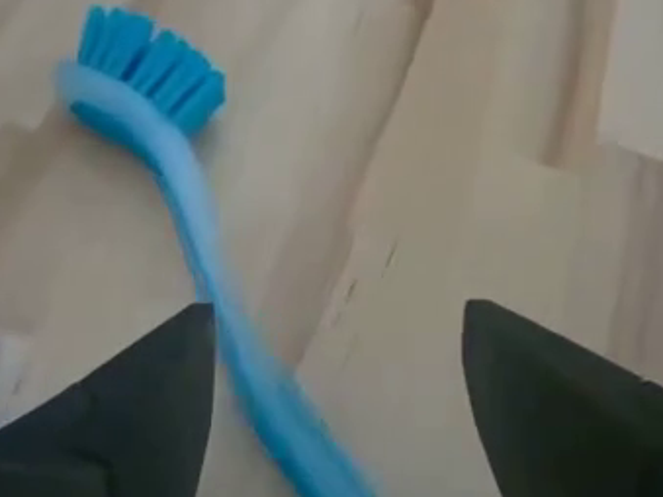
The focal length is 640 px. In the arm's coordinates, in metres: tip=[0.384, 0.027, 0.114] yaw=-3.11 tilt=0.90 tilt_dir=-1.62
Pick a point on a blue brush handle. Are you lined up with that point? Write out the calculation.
Blue brush handle: pixel (272, 431)
Spot straight below the gripper: (286, 446)
Gap right in the picture: about -0.004 m
Gap up in the picture: about 0.005 m
Picture right, in the arm's axes = (cos(yaw), sin(yaw)) = (cos(-3.11), sin(-3.11)) = (-1.000, -0.032)
Picture up, in the arm's axes = (-sin(yaw), cos(yaw)) = (0.032, -1.000)
Move = gap right * picture right + gap up * picture up = -0.004 * (-1.000, -0.032) + 0.005 * (0.032, -1.000) = (0.004, -0.005) m
Target = tip + move = (0.384, 0.027) + (0.004, -0.005) = (0.388, 0.022) m
Length of the move = sqrt(0.004^2 + (-0.005)^2) = 0.006 m
Lined up (within 0.02 m)? 0.006 < 0.02, so yes
